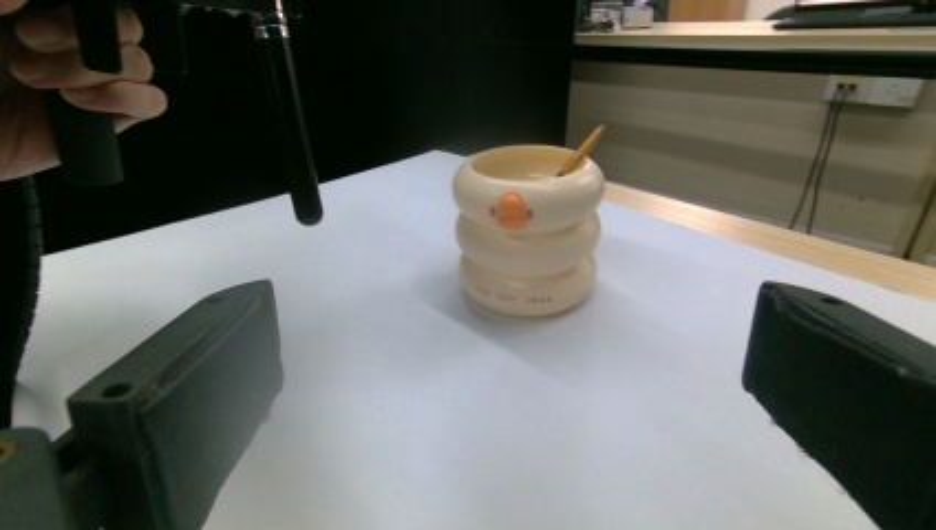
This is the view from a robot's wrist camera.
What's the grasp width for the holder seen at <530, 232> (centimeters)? About 9.5 cm.
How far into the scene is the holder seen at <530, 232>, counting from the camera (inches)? The holder seen at <530, 232> sits about 11.6 in away.
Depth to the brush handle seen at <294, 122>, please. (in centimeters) It's roughly 19.1 cm from the lens.
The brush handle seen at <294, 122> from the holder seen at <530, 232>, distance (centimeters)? They're about 15.5 cm apart.
